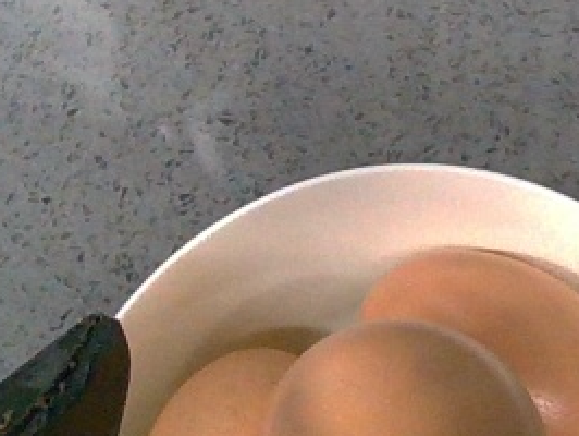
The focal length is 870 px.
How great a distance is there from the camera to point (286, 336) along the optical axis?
0.561 ft

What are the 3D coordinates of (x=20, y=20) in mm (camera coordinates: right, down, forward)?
(-79, -59, 264)

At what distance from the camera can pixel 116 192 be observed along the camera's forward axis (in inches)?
8.98

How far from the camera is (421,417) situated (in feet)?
0.333

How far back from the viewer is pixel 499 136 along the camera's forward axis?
0.215 metres

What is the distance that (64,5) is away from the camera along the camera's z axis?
0.265 meters

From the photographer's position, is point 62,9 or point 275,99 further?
point 62,9

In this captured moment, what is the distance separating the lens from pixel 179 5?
25.6cm

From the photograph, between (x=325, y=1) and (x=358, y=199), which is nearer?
(x=358, y=199)

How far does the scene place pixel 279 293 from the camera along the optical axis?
16.8 centimetres

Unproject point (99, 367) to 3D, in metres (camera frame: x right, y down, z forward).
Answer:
(-0.020, 0.016, 0.097)

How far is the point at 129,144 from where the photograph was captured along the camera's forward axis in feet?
0.770

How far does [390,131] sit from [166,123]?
0.060 m

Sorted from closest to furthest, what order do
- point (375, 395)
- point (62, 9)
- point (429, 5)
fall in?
point (375, 395), point (429, 5), point (62, 9)

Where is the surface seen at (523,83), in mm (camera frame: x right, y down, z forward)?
(62, -35, 222)

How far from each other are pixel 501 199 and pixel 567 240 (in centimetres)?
1.4

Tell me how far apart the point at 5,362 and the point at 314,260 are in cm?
8.6

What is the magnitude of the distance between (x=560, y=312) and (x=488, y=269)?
1.5cm

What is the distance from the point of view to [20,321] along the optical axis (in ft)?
0.705

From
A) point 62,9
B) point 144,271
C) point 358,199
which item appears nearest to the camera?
point 358,199

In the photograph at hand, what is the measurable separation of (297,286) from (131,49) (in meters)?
0.113

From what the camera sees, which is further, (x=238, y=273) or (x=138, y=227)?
(x=138, y=227)

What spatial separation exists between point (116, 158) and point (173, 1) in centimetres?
5.5
